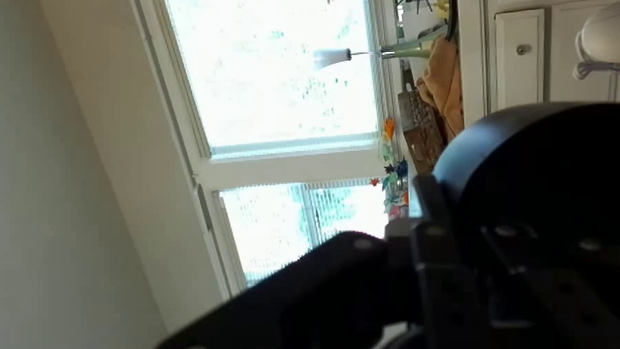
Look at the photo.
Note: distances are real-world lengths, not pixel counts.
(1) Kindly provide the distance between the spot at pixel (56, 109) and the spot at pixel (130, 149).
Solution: 0.34 meters
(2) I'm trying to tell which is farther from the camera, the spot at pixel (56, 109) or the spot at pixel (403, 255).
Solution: The spot at pixel (56, 109)
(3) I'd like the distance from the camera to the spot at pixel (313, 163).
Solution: 2.20 meters
